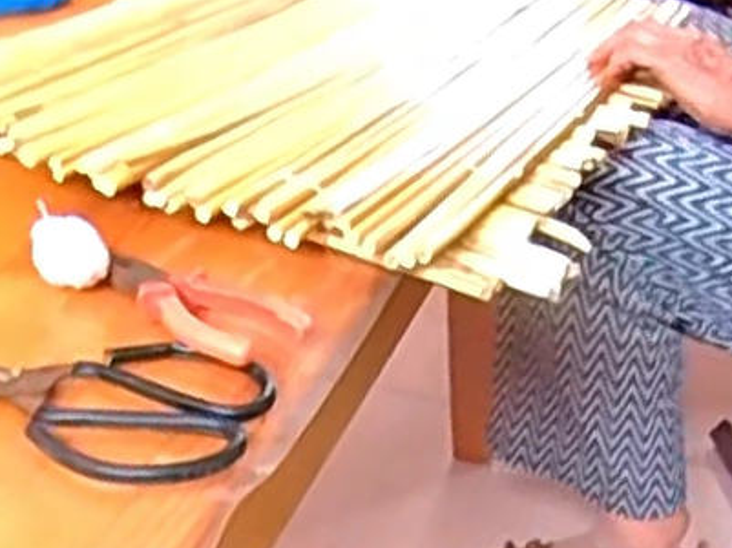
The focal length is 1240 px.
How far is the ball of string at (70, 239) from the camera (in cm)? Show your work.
Endpoints: (38, 199), (102, 283)
Physical span ≈ 5.5 cm
Span in the image = √((102 − 38)² + (283 − 199)²) = 106 px
Distance = focal length × physical span ÷ span in the image = 1240 × 5.5 ÷ 106 = 64.3 cm
